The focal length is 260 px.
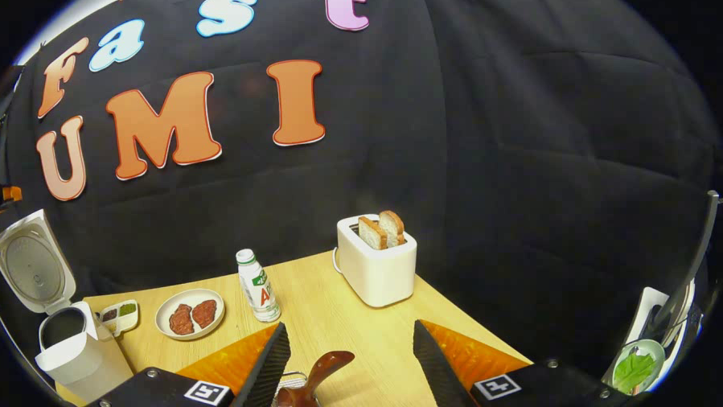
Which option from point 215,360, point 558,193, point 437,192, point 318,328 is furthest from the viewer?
point 437,192

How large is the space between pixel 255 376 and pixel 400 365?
1.315ft

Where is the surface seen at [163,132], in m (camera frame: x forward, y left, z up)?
(0.551, 0.560, 0.240)

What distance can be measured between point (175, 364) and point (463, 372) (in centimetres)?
57.9

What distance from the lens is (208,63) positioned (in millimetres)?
541

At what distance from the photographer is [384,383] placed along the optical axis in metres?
0.33

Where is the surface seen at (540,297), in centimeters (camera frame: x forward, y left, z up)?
(66.8, -62.0, -35.1)

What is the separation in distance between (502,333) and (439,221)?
2.005 ft

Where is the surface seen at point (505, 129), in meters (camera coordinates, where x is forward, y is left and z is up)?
(0.701, -0.462, 0.271)

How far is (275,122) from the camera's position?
0.69 metres

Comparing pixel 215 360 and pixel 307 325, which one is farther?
pixel 307 325

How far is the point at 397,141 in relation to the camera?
33.92 inches

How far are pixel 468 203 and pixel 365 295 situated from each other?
57.4cm

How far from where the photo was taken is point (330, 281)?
0.65 m

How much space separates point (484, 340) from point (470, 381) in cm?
44.1

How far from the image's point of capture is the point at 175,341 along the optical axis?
395mm

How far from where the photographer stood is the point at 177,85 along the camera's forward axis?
20.60 inches

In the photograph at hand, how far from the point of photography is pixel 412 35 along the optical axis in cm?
75.2

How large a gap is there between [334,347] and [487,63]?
1.00 metres

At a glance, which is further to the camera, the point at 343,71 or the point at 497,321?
the point at 497,321

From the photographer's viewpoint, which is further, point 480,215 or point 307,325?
point 480,215

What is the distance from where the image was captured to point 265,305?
485mm

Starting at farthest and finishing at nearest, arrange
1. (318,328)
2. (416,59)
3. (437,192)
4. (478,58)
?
(437,192), (416,59), (478,58), (318,328)
